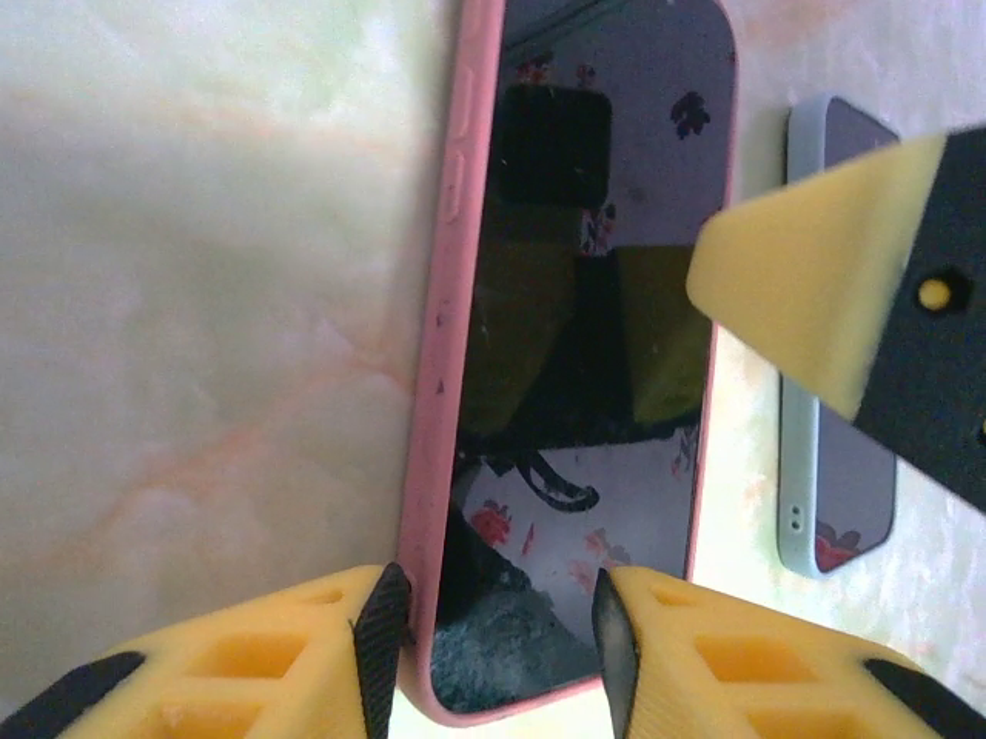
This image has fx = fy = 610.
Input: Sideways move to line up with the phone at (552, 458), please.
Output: Roughly 0.4 inches to the right.
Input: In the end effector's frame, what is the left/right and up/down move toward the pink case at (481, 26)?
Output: The gripper should go 0.2 inches to the left and 2.9 inches up.
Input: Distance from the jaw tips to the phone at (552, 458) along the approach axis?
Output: 0.8 inches more.
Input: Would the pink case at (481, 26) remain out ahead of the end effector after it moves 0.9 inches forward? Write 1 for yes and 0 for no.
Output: 1
